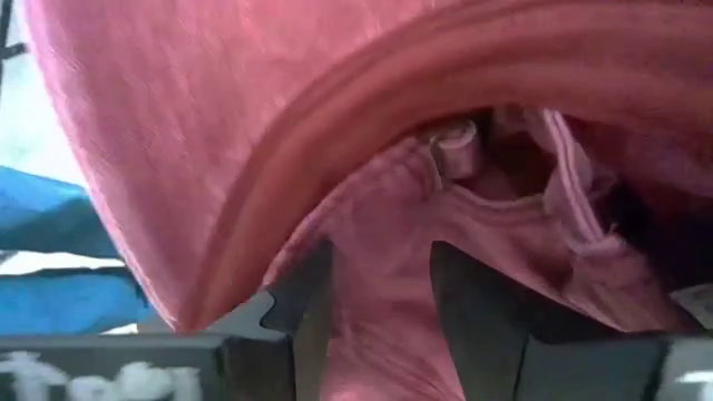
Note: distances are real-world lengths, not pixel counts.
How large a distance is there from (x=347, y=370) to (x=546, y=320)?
75mm

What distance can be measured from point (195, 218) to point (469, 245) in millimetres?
84

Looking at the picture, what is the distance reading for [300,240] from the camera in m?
0.111

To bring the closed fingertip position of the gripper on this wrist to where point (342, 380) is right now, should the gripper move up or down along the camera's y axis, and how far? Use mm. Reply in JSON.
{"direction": "down", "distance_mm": 40}

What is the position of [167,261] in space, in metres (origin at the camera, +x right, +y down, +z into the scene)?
(-0.055, 0.018, 0.105)

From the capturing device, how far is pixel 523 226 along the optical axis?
110 mm

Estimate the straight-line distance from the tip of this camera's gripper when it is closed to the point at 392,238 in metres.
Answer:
0.011

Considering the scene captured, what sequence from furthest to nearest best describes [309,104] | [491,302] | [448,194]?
[448,194] → [309,104] → [491,302]

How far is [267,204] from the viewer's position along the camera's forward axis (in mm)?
103

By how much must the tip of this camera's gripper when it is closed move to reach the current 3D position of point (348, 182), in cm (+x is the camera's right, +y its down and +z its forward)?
(-1.3, -2.4, 0.1)

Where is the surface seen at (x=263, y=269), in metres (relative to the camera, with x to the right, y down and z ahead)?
(-0.028, 0.021, 0.109)

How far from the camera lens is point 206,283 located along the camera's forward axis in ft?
0.353

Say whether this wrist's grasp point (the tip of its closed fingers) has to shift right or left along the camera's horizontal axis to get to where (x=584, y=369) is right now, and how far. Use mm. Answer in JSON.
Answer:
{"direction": "right", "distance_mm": 20}

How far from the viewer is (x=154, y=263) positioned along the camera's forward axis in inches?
4.11

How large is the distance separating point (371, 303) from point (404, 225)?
0.092 feet

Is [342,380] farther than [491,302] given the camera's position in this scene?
Yes

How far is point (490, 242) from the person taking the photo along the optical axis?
0.372ft

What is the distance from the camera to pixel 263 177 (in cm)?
10.1

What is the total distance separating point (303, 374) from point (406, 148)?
0.068 m

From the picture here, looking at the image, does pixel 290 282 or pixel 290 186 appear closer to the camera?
pixel 290 282

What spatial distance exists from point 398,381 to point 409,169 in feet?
0.221

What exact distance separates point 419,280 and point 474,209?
29 mm

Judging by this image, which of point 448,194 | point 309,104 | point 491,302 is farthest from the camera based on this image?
point 448,194

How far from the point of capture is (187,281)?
0.352 ft

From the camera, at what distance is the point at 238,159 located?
10.0 centimetres

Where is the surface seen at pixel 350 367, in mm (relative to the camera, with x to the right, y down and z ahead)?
(-2, 55, 118)
